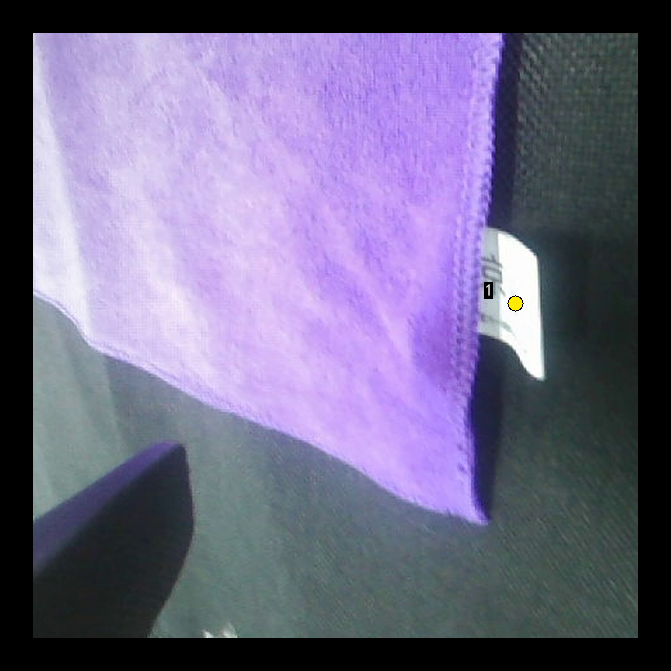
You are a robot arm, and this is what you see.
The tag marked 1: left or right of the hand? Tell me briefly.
Hmm, right.
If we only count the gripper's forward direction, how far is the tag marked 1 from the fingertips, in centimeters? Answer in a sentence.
It's 2.3cm.
